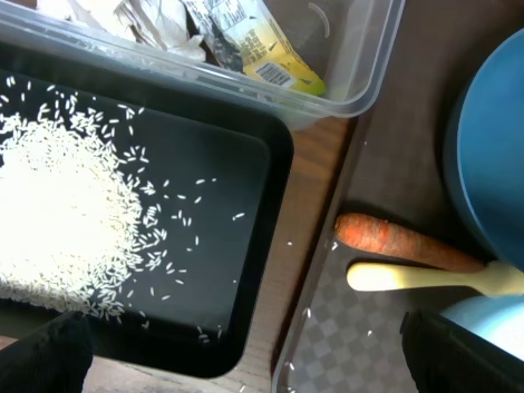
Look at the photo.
### I'm about to grab the carrot at pixel <369, 234>. How wide is it (cm)? Digits only.
2.1

